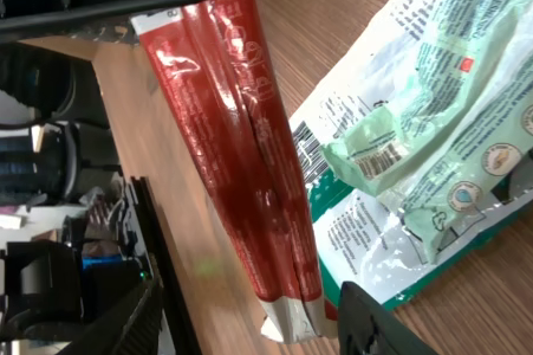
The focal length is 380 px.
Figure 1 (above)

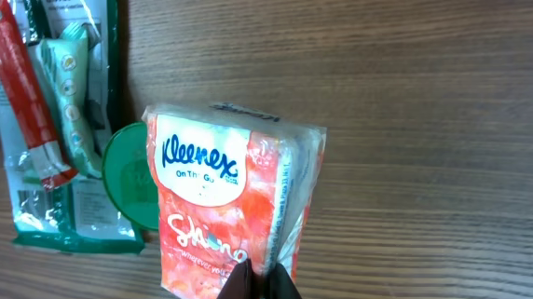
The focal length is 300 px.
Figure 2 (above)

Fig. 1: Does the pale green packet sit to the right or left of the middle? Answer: right
